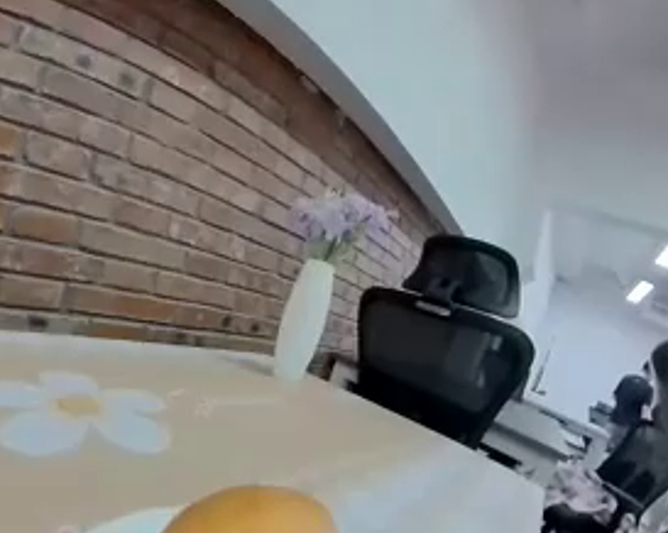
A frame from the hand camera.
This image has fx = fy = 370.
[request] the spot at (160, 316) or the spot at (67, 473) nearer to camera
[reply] the spot at (67, 473)
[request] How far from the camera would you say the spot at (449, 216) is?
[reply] 167.5 cm
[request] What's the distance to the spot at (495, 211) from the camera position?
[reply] 219.4 cm
